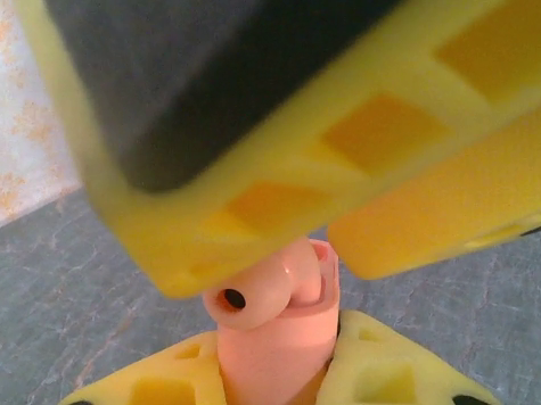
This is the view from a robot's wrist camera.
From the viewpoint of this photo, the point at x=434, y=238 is 81 millimeters away.
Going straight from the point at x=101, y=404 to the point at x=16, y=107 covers 544 millimeters.
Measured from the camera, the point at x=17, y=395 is 349 millimeters away.
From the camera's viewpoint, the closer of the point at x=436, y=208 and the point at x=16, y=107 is the point at x=436, y=208.
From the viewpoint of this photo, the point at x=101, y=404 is 65 millimeters away.
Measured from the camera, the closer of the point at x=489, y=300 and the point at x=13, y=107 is the point at x=489, y=300.
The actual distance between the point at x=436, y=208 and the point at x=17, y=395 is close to 380 millimeters.
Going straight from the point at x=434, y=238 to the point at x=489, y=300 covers 343 millimeters.
